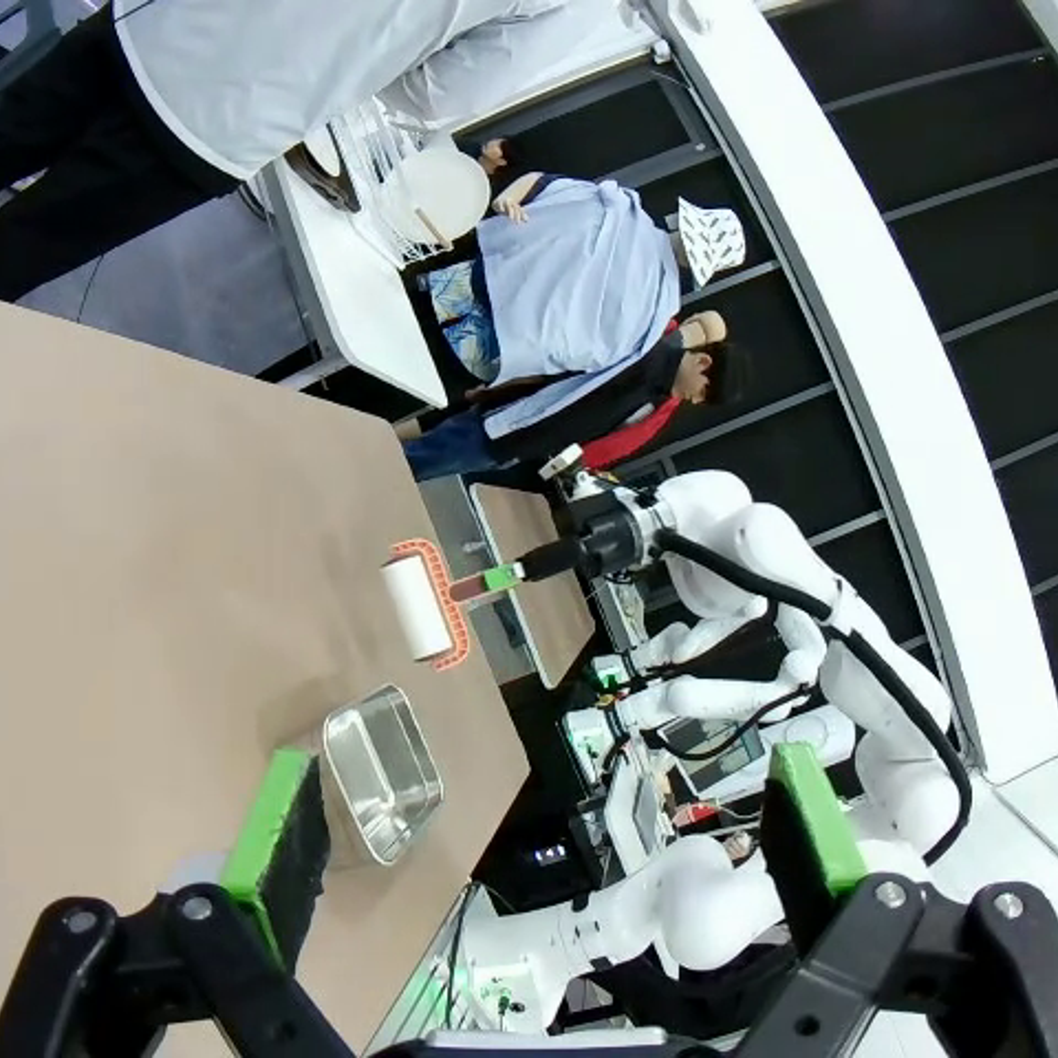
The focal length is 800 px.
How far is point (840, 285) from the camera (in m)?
3.87
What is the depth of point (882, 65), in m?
3.79
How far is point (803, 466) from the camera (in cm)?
425.1
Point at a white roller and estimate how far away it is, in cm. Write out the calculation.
Pixel: (408, 583)
Edges: (400, 561), (436, 656)
Apparent size = √((436 - 400)² + (656 - 561)²) = 102 px
Real size ≈ 10.0 cm
Distance = focal length · real size / apparent size = 800 · 10.0 / 102 = 78.4 cm
